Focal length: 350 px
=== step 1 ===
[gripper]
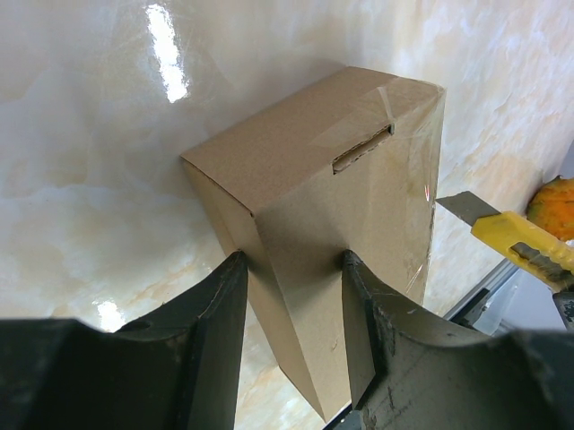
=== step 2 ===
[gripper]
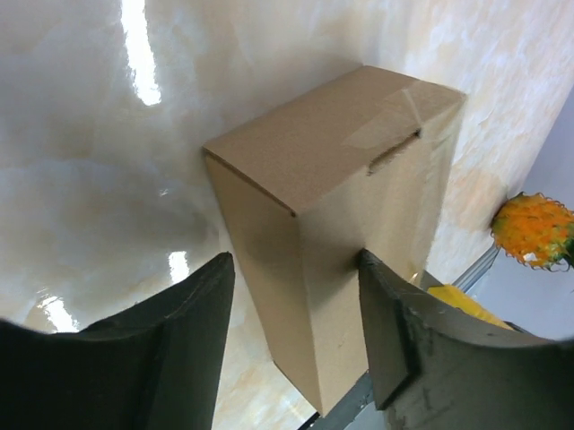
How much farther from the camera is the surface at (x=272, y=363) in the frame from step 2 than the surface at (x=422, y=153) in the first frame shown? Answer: 0.107 m
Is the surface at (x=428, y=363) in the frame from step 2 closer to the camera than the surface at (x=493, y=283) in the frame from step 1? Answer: yep
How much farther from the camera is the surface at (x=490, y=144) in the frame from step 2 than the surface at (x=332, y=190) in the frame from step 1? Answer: 0.235 m
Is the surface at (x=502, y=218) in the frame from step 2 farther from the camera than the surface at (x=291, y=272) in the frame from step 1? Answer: yep
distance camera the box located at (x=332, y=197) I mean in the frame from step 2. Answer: 0.103 m
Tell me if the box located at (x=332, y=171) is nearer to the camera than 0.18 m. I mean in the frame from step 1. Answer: yep
